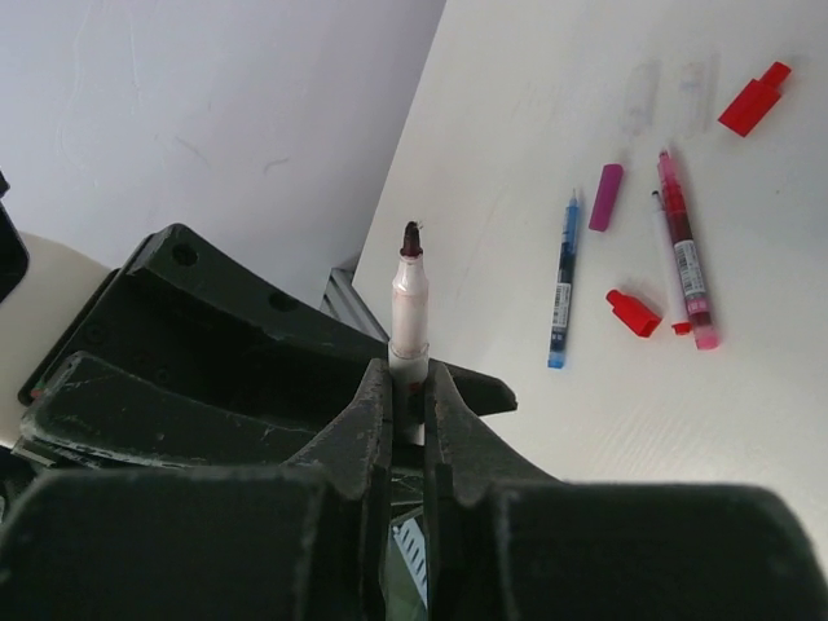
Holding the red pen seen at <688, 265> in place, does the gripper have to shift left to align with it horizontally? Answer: no
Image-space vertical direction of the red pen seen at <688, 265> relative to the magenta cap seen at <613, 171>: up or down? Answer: down
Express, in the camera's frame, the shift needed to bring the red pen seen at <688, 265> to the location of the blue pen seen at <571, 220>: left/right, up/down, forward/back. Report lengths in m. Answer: left by 0.039, up by 0.038, forward by 0.078
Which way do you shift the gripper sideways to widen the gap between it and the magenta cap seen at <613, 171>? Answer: left
